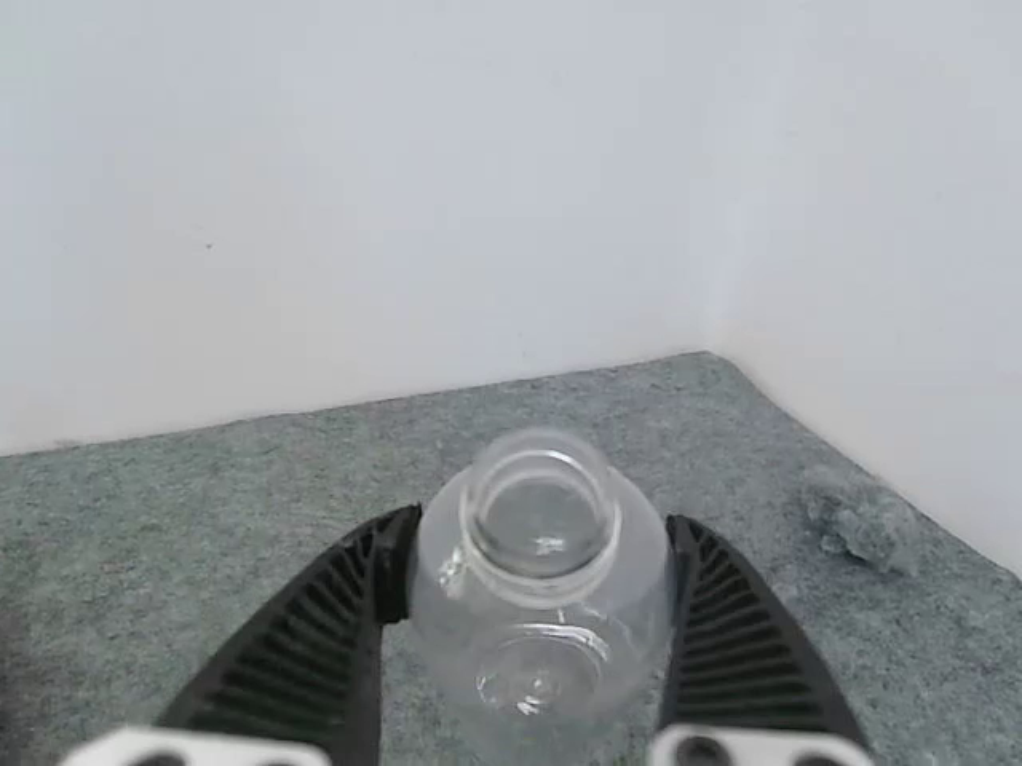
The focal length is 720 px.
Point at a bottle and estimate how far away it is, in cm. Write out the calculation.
Pixel: (540, 575)
Endpoints: (446, 696), (637, 488)
Size in pixels = sqrt((637 - 446)^2 + (696 - 488)^2) = 282 px
Actual size ≈ 4.7 cm
Depth = focal length * actual size / size in pixels = 720 * 4.7 / 282 = 12.0 cm
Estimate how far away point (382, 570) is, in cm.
11.6
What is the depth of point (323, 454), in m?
0.54
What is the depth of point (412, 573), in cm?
12.0
